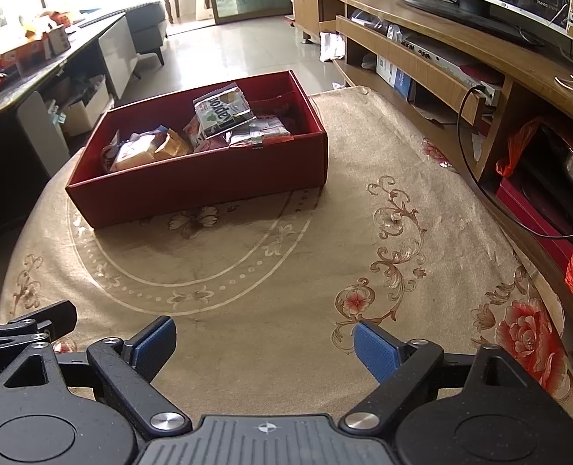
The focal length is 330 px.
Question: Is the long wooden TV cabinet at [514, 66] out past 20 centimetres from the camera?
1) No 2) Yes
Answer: 2

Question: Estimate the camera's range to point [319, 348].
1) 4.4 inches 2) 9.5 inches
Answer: 2

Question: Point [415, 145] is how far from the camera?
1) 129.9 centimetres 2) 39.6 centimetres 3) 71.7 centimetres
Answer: 2

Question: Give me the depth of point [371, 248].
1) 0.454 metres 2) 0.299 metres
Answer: 2

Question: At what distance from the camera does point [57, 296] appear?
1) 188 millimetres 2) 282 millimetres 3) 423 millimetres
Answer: 2

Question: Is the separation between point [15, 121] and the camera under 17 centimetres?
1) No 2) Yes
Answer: 1

